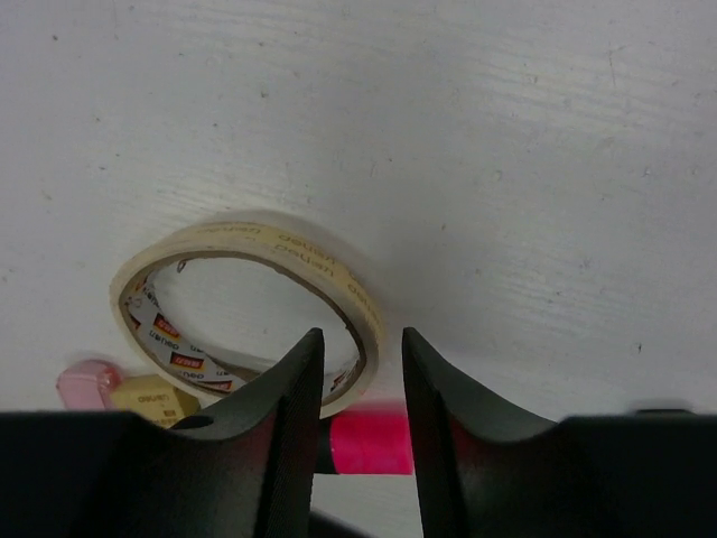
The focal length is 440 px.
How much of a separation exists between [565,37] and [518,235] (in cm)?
6.2

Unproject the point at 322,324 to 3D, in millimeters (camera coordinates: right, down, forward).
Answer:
(-18, 19, 177)

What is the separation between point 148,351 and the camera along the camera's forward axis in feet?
0.572

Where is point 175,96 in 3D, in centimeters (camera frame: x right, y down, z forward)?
(-6.7, -6.2, 15.1)

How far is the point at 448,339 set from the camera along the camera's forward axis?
0.173 meters

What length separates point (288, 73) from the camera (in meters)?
0.144

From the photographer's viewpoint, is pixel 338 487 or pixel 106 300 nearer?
pixel 106 300

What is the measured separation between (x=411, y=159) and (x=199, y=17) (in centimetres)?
8.3

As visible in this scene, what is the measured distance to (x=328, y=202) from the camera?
15.8cm

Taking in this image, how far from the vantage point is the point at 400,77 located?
0.460ft

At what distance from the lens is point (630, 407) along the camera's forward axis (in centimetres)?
17.4

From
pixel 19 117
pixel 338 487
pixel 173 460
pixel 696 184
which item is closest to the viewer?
pixel 173 460

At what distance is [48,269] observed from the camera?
7.26 inches

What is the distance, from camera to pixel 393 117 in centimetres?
14.5

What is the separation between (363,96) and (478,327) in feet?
0.307

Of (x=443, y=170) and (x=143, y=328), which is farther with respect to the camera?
(x=143, y=328)

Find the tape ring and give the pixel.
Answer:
(269, 237)

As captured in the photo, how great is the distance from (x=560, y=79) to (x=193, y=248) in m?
0.133
